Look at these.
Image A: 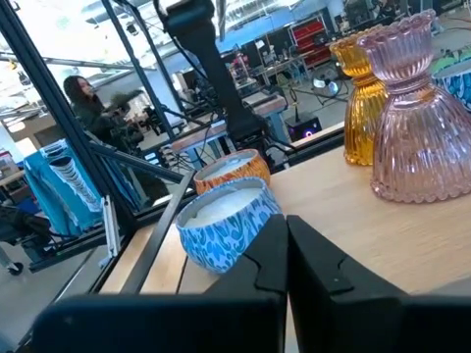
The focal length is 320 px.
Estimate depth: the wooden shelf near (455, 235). 0.13 metres
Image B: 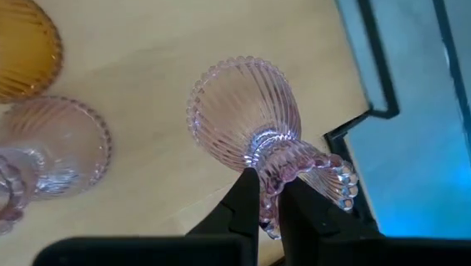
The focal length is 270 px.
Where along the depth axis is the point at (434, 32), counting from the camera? 1.37 metres
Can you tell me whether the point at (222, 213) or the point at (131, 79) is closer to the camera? the point at (222, 213)
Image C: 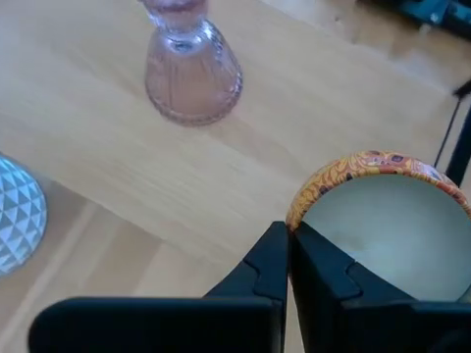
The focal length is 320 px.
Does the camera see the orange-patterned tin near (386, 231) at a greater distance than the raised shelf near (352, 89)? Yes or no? no
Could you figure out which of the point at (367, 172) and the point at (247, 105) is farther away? the point at (247, 105)
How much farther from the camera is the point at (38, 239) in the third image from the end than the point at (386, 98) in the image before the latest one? 0.62 metres
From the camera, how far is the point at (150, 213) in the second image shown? 0.21 metres
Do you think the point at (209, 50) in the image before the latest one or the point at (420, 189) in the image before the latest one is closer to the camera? the point at (209, 50) in the image before the latest one
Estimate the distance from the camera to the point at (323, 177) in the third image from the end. 0.25 metres
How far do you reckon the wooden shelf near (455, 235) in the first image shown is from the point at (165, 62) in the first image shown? 3.28 metres
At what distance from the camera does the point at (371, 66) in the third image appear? 0.24 metres
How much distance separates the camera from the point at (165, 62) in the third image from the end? 3.11 metres
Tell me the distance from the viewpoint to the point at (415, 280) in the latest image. 0.10 metres
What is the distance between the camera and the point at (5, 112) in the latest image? 0.23 metres
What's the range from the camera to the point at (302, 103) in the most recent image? 0.23 metres
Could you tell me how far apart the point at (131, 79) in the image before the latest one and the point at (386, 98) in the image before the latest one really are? 0.19 metres
